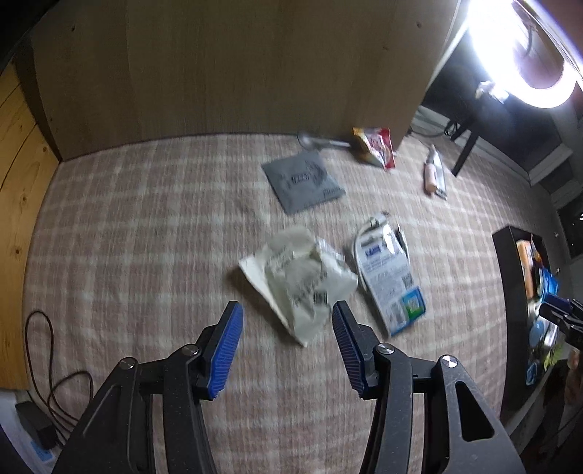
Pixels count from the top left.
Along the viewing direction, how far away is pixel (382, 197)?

0.26 metres.

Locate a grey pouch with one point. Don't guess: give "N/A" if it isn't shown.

(302, 182)

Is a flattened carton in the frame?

No

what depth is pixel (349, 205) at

0.24 metres from the camera.

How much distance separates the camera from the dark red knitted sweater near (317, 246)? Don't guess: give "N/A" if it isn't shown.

N/A

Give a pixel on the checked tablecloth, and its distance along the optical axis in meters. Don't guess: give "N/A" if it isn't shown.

(145, 226), 0.19 metres

